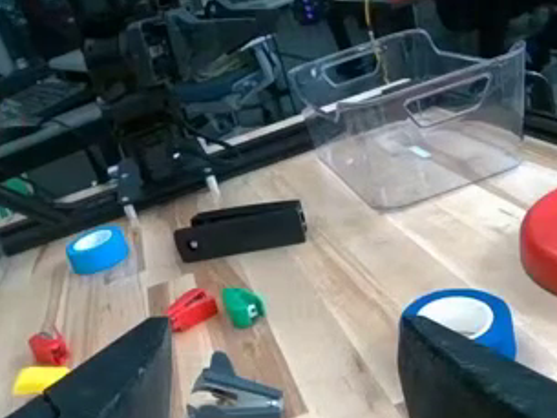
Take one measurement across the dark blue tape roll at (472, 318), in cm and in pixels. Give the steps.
Physical span ≈ 5.4 cm
Edges: (425, 295), (513, 332)
Span in the image = √((513 - 425)² + (332 - 295)²) = 95 px
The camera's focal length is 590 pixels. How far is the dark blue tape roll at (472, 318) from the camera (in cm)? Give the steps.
Depth = focal length × physical span / span in the image = 590 × 5.4 / 95 = 33.5 cm
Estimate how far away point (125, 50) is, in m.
0.53
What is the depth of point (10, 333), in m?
0.55
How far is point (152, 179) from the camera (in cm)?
74.0
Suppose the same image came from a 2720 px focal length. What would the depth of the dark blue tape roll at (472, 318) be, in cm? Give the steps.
Depth = focal length × physical span / span in the image = 2720 × 5.4 / 95 = 154.6 cm
